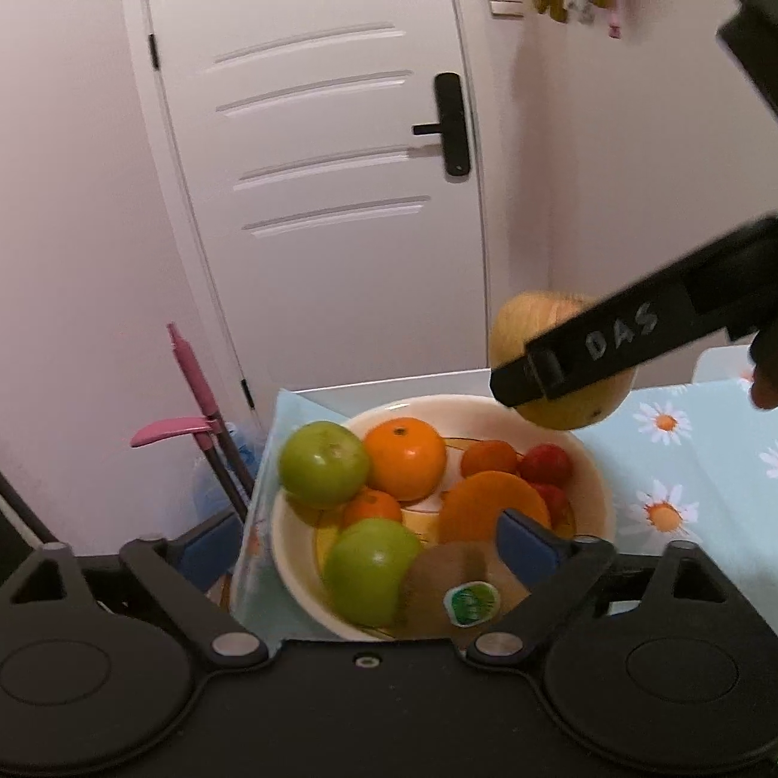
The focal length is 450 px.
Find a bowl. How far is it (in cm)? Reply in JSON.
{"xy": [464, 419], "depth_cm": 32.3}
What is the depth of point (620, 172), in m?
0.640
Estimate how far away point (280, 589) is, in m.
0.231
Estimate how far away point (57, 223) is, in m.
0.610
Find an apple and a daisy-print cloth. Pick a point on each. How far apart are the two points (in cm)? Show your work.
Apple: pixel (325, 463), depth ≈ 24.2 cm
Daisy-print cloth: pixel (714, 471), depth ≈ 26.2 cm
Gap across the image ≈ 28.7 cm
Depth gap = 26.2 - 24.2 = 2.0 cm
Distance = √(gap across the image² + depth gap²) = √(28.7² + 2.0²) = 28.8 cm
